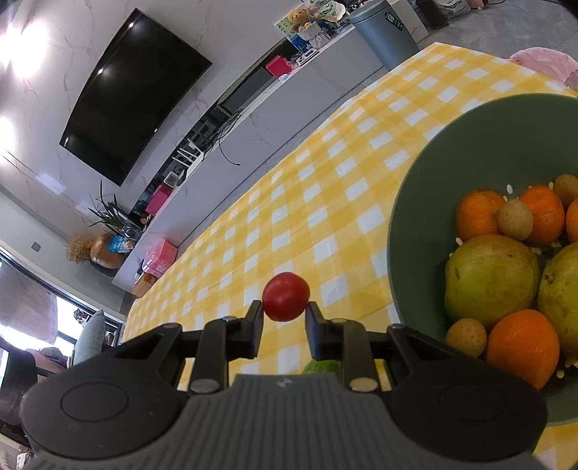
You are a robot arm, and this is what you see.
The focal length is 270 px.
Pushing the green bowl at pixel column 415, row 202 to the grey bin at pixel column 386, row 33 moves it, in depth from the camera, farther
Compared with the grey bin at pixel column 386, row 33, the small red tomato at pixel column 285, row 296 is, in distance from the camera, closer.
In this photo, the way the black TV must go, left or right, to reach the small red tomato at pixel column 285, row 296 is right.
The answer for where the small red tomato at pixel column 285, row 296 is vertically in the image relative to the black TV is down.
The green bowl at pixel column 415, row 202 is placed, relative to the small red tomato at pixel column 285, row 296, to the right in this shot.
